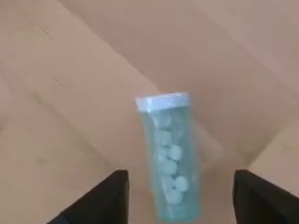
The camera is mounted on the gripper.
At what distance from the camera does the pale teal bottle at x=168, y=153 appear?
I'd say 17.2 cm.
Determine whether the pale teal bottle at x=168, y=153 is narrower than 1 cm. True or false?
false
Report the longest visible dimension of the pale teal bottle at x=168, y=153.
I make the pale teal bottle at x=168, y=153 about 6.8 cm.
